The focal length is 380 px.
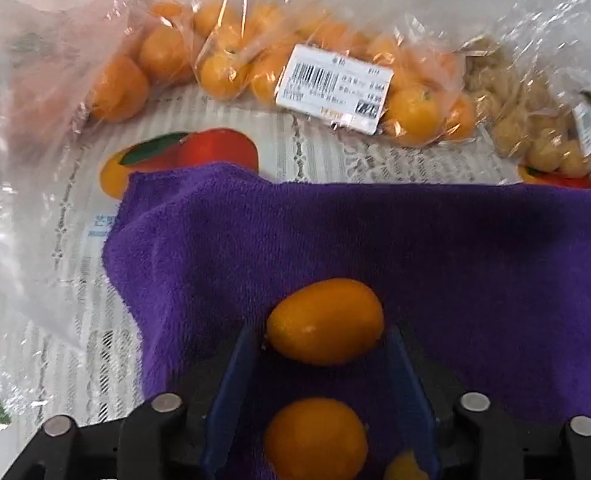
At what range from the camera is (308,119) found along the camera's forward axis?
207mm

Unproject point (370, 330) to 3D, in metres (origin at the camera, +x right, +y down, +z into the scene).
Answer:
(0.025, 0.030, 0.122)

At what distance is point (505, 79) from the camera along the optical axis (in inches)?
7.80

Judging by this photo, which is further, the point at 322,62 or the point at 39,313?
the point at 322,62

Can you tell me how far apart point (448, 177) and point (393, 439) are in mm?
140

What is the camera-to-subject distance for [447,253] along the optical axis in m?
0.164

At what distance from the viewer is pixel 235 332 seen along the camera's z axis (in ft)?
0.353

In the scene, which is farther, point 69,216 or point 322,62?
point 322,62

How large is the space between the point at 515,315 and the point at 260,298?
0.398 ft

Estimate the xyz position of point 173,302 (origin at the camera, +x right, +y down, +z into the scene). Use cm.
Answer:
(-4.0, 2.1, 11.9)

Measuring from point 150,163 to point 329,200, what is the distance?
0.100m

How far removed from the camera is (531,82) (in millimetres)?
189

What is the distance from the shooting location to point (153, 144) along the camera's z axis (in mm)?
193

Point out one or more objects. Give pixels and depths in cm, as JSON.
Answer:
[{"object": "purple towel", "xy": [480, 251], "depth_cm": 16.7}, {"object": "kumquat", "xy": [325, 322], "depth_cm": 11.9}]

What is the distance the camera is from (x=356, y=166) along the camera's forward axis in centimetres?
19.8

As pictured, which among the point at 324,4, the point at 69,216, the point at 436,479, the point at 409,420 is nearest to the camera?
the point at 436,479

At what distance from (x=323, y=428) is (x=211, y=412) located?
0.046 m

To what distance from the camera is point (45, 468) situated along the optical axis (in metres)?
0.054
